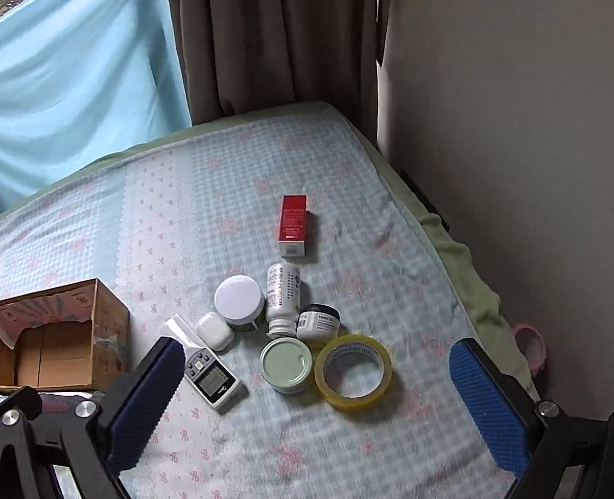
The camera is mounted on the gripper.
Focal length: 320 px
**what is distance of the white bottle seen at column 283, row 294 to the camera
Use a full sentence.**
The scene depth at the white bottle seen at column 283, row 294 is 43.6 cm.

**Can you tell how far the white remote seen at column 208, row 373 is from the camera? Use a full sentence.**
From where the picture was taken, the white remote seen at column 208, row 373 is about 39.9 cm away.

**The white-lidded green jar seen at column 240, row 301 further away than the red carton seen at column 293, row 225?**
No.

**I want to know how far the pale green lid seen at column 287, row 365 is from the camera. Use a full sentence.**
Judging by eye, the pale green lid seen at column 287, row 365 is 38.1 cm from the camera.

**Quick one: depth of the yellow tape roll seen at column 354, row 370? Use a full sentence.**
Judging by eye, the yellow tape roll seen at column 354, row 370 is 40.3 cm from the camera.

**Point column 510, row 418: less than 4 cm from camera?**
No.

